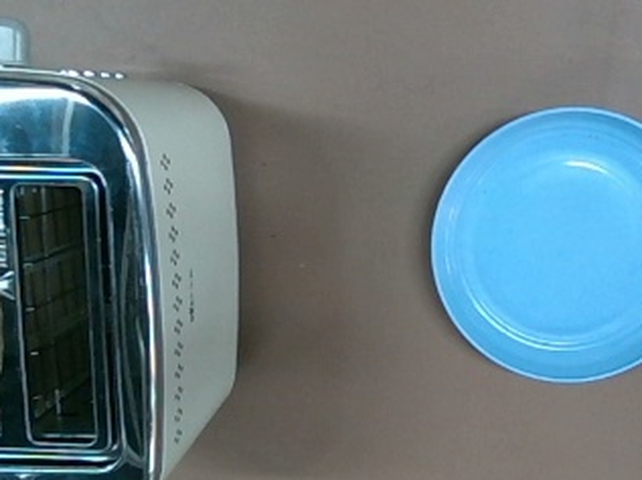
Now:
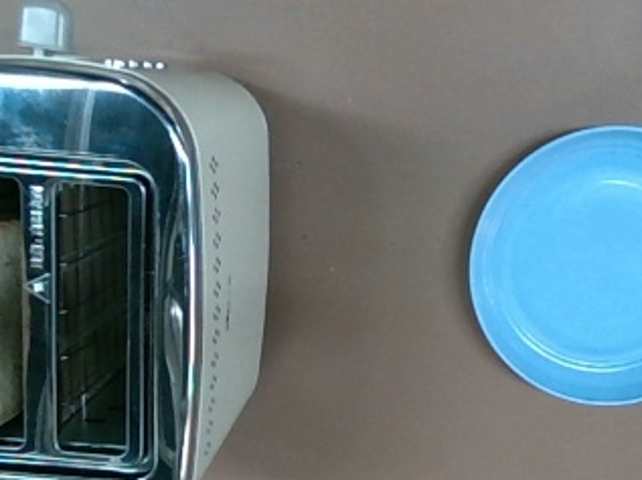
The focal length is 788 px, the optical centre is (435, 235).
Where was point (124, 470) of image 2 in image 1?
[95, 458]
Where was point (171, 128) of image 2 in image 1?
[118, 128]
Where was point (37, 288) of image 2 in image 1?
[2, 286]
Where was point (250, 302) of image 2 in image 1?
[218, 298]
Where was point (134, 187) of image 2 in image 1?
[87, 185]
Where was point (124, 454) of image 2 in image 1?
[94, 442]
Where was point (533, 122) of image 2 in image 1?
[485, 110]
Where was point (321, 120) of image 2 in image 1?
[281, 121]
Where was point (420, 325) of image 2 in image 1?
[390, 314]
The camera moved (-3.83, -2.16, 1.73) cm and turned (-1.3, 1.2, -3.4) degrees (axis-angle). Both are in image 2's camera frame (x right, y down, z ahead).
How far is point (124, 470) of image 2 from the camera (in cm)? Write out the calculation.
Same point in image 1: (95, 458)
Lens distortion: small
With the camera's turn undone = (95, 458) rotated by (1.3, -1.2, 3.4) degrees = (65, 420)
Parallax in x = 65 − 124 = -59 px
Pixels from centre = 65 − 435 = -370 px
Depth = (focal length × move right − pixels from centre × move ahead) ÷ parallax = (788 × (-3.83) − (-370) × 1.73) ÷ (-59) = (-3018.04 − (-640.1)) ÷ (-59) = -2377.94 ÷ (-59) = 40.3 cm
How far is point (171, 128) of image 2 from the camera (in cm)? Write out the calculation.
Same point in image 1: (118, 128)
Lens distortion: small
With the camera's turn undone = (118, 128) rotated by (1.3, -1.2, 3.4) degrees = (105, 89)
Parallax in x = 105 − 171 = -66 px
Pixels from centre = 105 − 435 = -330 px
Depth = (focal length × move right − pixels from centre × move ahead) ÷ parallax = (788 × (-3.83) − (-330) × 1.73) ÷ (-66) = (-3018.04 − (-570.9)) ÷ (-66) = -2447.14 ÷ (-66) = 37.1 cm
